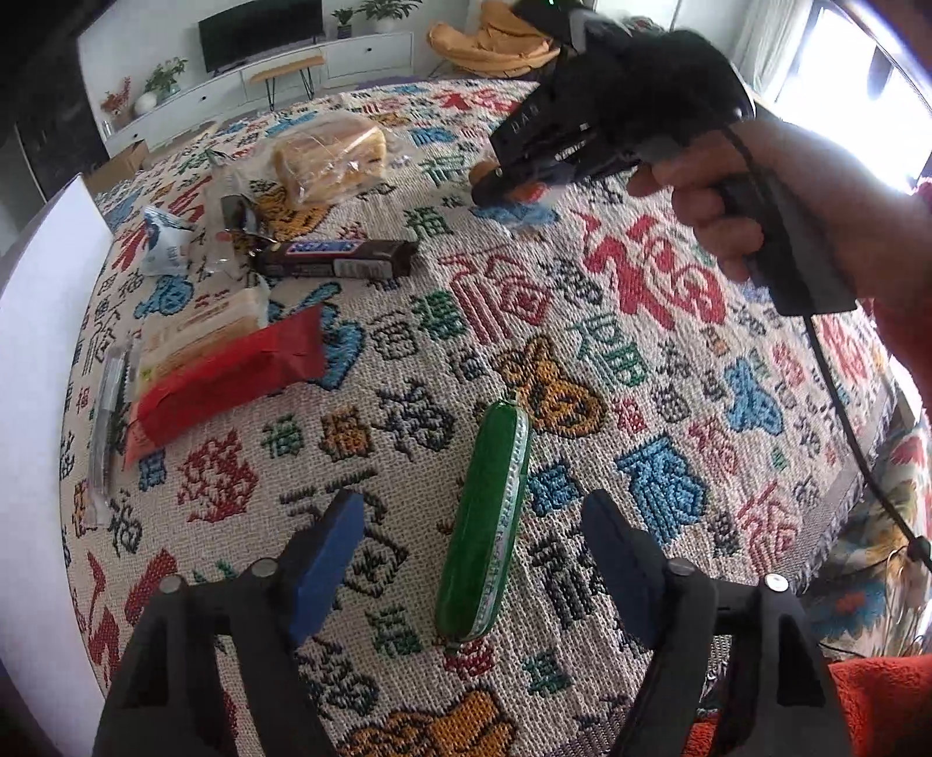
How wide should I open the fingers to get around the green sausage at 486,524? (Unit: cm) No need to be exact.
about 2 cm
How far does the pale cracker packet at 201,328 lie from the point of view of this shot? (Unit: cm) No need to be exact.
about 14 cm
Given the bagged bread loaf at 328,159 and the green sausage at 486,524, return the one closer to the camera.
the green sausage
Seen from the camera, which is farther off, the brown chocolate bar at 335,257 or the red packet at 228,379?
the brown chocolate bar
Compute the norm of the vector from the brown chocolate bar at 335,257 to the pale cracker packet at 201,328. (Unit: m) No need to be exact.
about 0.08 m
